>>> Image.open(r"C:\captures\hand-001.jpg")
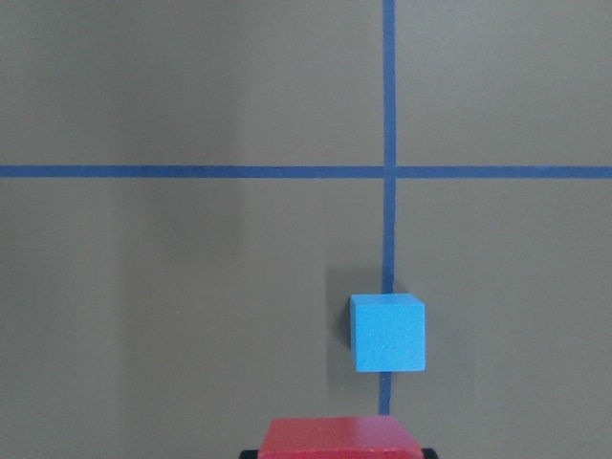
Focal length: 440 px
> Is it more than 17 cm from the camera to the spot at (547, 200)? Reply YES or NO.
YES
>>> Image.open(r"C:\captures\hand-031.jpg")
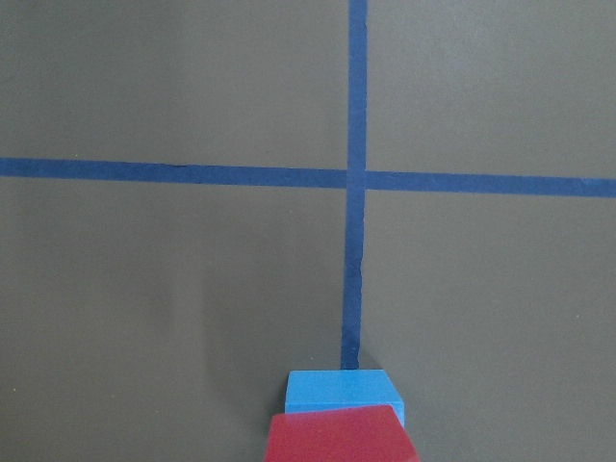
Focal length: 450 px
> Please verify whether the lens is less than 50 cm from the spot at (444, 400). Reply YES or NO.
YES
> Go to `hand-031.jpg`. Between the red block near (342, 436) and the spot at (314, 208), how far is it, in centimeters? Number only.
11.6
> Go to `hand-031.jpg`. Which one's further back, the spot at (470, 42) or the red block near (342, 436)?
spot at (470, 42)
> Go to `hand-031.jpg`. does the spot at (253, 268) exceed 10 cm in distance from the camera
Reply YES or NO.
YES
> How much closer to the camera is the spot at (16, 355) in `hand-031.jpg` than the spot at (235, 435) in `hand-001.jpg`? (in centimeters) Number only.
14.3
